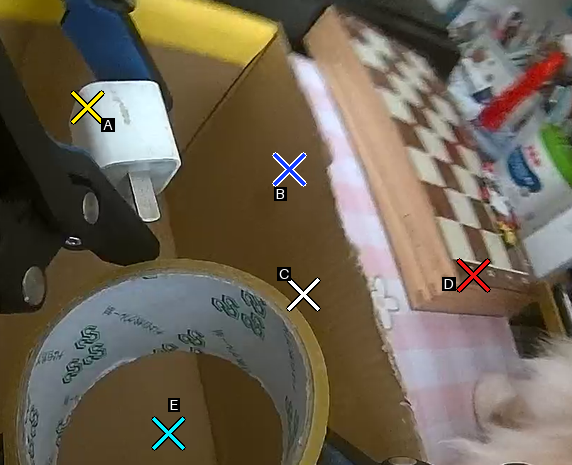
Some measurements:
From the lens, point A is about 14 cm away.
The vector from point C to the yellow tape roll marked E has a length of 9 cm.
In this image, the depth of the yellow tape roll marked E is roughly 21 cm.
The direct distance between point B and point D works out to 21 cm.
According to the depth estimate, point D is 35 cm from the camera.
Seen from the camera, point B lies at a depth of 20 cm.
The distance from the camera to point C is 18 cm.
